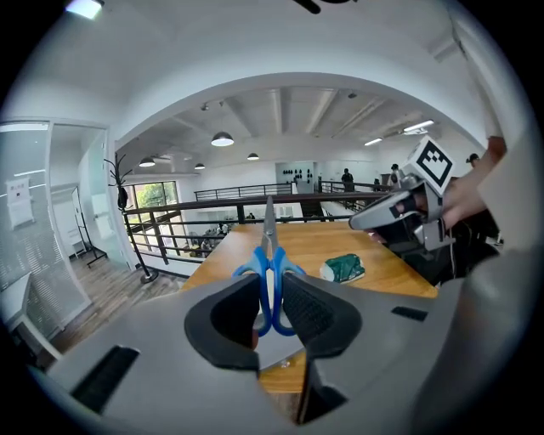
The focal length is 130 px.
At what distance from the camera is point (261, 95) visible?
3069 millimetres

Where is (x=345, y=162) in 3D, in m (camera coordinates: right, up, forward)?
(4.387, 3.043, 6.661)

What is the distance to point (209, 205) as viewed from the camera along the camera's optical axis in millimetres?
1235

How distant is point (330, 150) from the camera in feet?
21.109

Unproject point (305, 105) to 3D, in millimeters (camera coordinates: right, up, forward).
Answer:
(1229, 3878, 3694)

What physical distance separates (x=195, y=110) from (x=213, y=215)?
17.883 ft

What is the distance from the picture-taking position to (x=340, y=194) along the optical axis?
108.8 cm

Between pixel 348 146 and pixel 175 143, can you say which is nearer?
pixel 175 143

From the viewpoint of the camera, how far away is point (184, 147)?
4.770 metres

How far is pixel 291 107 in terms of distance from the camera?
382.2 centimetres

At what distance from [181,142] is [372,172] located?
10464 mm

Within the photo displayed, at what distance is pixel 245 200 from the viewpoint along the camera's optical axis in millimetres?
1190

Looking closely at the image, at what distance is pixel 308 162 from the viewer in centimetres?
684.4

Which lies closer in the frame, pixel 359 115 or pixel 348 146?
pixel 359 115

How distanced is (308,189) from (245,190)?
3722 mm

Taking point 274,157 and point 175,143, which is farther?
point 274,157

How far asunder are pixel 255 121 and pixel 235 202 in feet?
16.568
